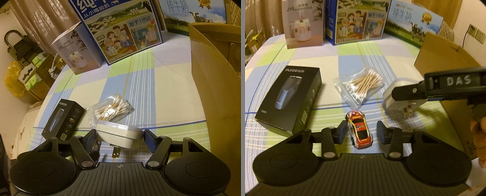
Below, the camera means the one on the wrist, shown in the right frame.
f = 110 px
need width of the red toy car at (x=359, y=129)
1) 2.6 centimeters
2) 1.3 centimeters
1
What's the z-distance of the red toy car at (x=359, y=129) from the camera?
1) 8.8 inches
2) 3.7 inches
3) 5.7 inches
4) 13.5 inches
3
